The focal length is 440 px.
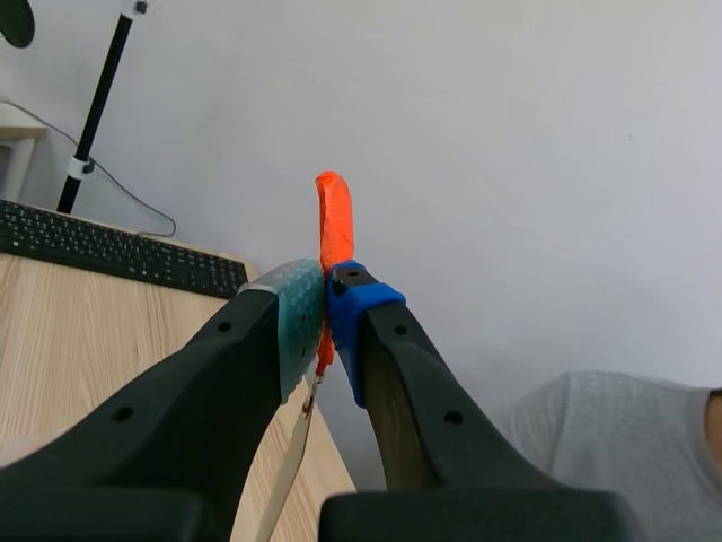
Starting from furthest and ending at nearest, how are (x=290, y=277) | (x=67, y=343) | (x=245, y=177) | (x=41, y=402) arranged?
(x=245, y=177)
(x=67, y=343)
(x=41, y=402)
(x=290, y=277)

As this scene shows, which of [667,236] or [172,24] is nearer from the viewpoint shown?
[667,236]

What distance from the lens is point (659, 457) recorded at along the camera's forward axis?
547 millimetres

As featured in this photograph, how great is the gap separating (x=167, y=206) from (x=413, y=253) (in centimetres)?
53.9

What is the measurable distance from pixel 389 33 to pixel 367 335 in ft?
2.650

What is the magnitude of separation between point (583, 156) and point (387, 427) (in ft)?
2.685

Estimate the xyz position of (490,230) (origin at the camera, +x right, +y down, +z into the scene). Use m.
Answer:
(0.233, -0.071, 0.838)

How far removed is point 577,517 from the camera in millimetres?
41

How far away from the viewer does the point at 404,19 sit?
769mm

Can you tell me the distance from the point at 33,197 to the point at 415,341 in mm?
1228

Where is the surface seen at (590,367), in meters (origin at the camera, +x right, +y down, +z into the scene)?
(0.443, 0.197, 0.870)

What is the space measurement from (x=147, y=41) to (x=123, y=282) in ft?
1.656

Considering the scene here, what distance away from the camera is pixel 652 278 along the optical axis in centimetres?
80.5

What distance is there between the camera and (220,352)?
78 millimetres

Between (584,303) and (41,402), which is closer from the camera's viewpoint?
(41,402)

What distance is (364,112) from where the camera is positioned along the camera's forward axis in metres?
0.824

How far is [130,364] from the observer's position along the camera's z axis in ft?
1.825

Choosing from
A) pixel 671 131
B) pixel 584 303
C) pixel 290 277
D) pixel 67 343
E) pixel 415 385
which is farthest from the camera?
pixel 584 303

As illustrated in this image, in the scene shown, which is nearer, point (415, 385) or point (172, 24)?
point (415, 385)

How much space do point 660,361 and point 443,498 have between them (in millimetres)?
987

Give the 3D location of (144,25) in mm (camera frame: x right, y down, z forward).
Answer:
(-434, -474, 850)

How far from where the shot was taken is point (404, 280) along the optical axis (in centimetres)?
89.7

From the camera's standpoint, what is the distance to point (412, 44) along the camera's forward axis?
778 millimetres
